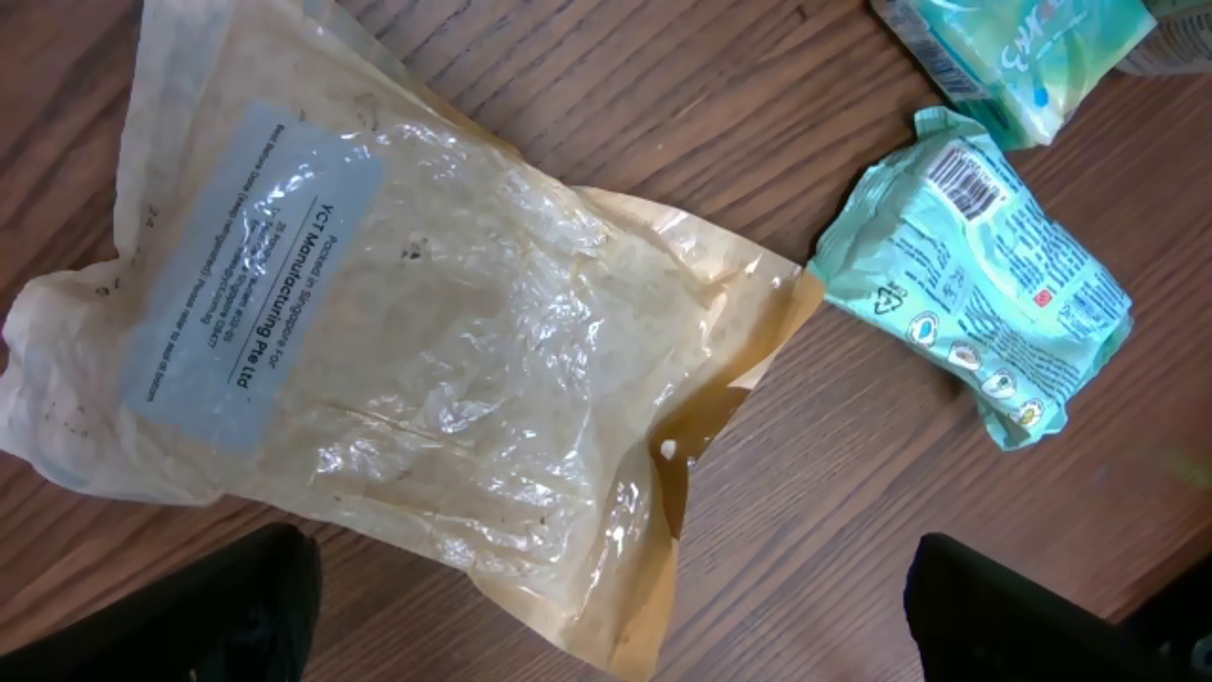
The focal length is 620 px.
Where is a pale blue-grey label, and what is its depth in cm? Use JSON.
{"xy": [296, 179], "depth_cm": 14.1}
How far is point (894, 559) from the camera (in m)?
0.283
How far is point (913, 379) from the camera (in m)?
0.251
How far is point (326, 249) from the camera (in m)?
0.146
